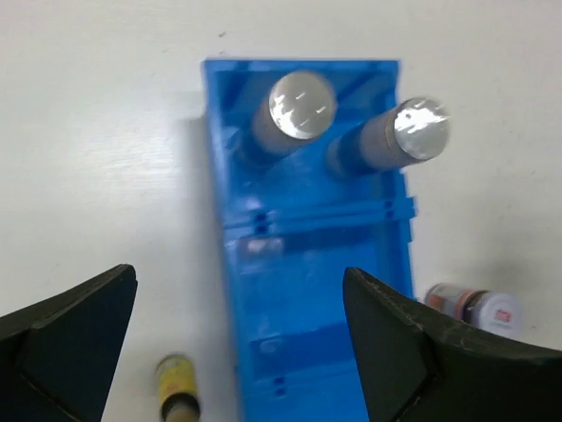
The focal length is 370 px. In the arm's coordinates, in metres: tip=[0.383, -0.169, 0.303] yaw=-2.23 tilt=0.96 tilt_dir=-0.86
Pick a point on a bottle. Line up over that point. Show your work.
Bottle: at (493, 311)
Where the gripper would land: (177, 258)
Error right in the image ≈ 0.349 m
Error up in the image ≈ -0.061 m
Image right, in the arm's axes = (cos(yaw), sin(yaw)) = (cos(-2.23), sin(-2.23)) = (-0.612, -0.790)
Image up, in the arm's axes = (-sin(yaw), cos(yaw)) = (0.790, -0.612)
Move = error right * image right + error up * image up = 0.349 * (-0.612, -0.790) + (-0.061) * (0.790, -0.612) = (-0.262, -0.238) m
New position = tip + move = (0.383, -0.169) + (-0.262, -0.238) = (0.121, -0.407) m
Length of the move = sqrt((-0.262)^2 + (-0.238)^2) = 0.354 m
Lined up already (within 0.02 m)? 0.354 >= 0.02, so no
